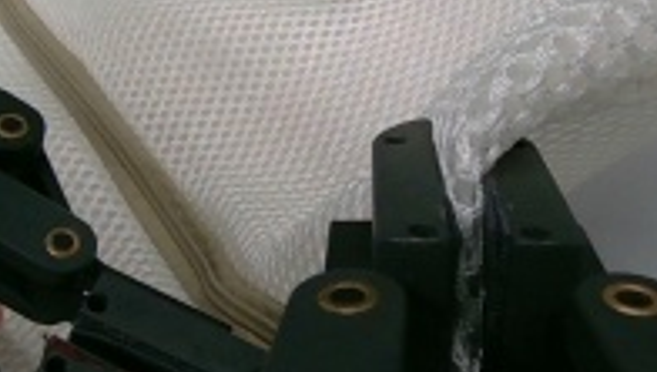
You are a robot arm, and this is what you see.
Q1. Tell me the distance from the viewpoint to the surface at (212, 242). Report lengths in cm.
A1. Depth: 20 centimetres.

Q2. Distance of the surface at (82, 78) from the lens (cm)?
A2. That's 24 centimetres.

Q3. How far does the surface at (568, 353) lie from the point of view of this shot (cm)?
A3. I'd say 7 centimetres.

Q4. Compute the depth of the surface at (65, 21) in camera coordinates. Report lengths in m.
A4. That's 0.26 metres.

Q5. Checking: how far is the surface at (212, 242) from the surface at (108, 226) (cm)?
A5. Estimated: 3 centimetres.

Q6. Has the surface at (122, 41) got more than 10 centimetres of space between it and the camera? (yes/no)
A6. Yes.

